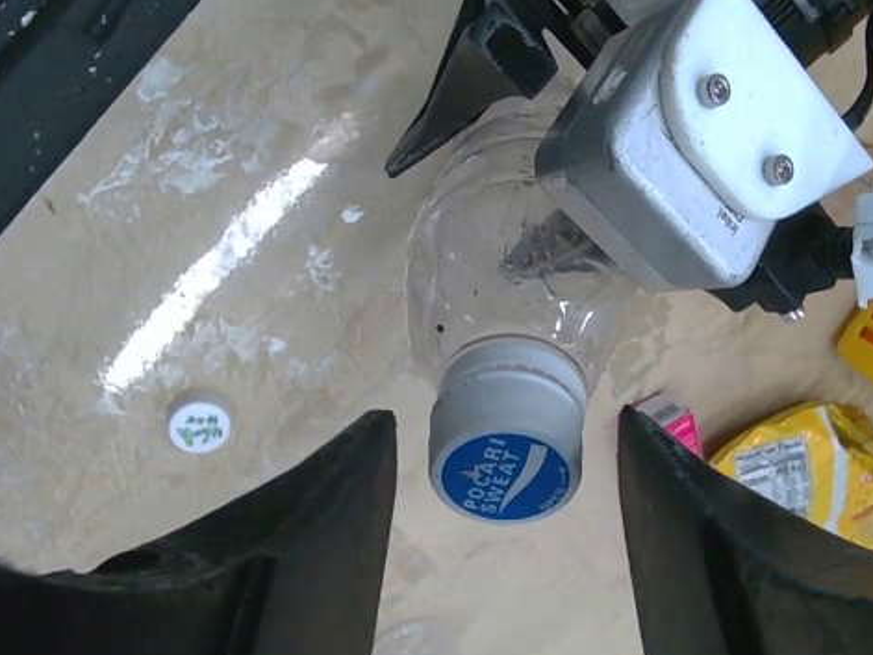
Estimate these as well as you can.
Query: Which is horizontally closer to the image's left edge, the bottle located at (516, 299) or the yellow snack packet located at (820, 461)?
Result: the bottle
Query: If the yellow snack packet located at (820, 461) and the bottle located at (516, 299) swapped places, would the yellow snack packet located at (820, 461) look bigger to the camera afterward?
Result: yes
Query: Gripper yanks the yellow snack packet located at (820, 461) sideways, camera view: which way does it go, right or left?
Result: left
